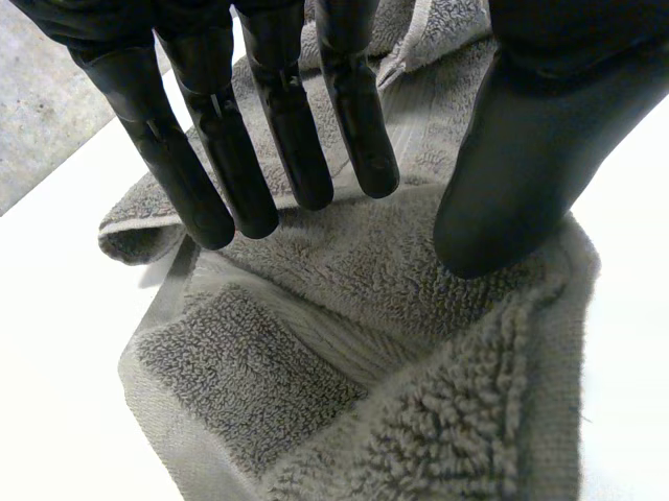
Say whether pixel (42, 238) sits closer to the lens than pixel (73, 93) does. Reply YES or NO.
YES
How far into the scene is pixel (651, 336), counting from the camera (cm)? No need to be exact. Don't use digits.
Twenty-three centimetres
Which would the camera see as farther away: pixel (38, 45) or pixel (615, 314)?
Pixel (38, 45)
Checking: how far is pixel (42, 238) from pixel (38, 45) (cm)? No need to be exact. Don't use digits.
Thirty-three centimetres
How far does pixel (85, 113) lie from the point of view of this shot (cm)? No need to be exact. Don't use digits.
Sixty-eight centimetres
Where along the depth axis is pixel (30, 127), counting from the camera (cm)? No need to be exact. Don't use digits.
Sixty-two centimetres
